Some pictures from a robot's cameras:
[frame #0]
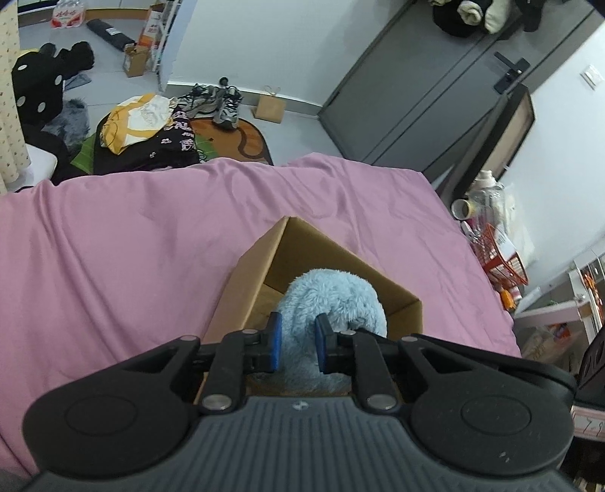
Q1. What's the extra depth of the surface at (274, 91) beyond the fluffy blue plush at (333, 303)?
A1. approx. 111cm

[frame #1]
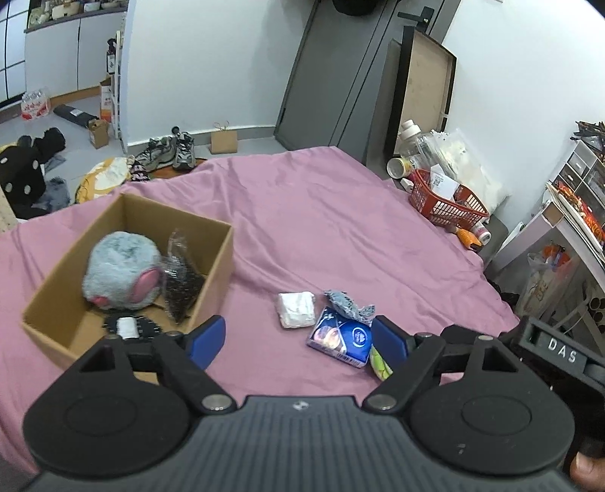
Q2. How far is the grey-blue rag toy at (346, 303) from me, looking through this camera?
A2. approx. 32cm

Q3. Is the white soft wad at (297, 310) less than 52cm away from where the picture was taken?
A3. yes

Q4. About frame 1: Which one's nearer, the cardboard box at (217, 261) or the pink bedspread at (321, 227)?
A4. the cardboard box

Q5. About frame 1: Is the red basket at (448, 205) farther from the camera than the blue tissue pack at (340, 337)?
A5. yes

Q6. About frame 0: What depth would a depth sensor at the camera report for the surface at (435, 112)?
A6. approx. 102cm

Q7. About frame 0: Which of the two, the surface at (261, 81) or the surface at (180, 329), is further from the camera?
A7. the surface at (261, 81)

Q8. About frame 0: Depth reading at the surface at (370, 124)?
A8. approx. 130cm

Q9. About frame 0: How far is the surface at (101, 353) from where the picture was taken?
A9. approx. 17cm

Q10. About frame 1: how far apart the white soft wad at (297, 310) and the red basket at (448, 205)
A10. approx. 45cm

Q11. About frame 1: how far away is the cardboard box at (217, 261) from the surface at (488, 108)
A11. approx. 101cm

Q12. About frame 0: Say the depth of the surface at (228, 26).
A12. approx. 82cm

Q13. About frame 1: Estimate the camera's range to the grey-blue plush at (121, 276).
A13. approx. 24cm

